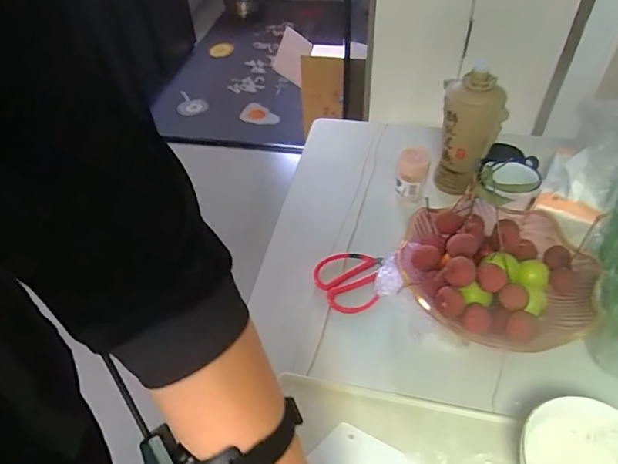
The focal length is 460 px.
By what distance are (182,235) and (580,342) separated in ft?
1.590

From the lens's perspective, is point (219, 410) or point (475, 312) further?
point (475, 312)

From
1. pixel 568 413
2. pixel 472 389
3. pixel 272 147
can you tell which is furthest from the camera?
pixel 272 147

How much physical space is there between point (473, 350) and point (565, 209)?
0.817ft

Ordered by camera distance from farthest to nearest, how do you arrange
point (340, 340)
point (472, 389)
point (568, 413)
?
point (340, 340) → point (472, 389) → point (568, 413)

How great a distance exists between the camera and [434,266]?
600 mm

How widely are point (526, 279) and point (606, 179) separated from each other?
0.606 feet

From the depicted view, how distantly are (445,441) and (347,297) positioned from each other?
0.695 ft

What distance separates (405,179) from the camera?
72.4 cm

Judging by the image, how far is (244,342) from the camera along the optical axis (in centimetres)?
32.3

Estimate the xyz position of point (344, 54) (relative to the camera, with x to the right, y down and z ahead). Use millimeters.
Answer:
(126, -640, 1656)

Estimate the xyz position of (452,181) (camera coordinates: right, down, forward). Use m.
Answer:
(0.234, -0.082, 0.747)

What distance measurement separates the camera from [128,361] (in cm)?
31.0

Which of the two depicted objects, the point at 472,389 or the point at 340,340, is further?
the point at 340,340

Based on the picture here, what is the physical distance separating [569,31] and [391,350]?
1221 mm

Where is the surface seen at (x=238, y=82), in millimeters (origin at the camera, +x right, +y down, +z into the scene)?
(-338, -719, 2204)

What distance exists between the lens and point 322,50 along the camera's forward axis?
1.794m

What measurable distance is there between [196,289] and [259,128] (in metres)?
1.849

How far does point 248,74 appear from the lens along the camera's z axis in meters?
2.333

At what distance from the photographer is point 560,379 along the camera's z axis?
0.543m

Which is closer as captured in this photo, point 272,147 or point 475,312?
point 475,312

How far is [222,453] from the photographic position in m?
0.301

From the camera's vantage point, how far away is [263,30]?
2516 millimetres
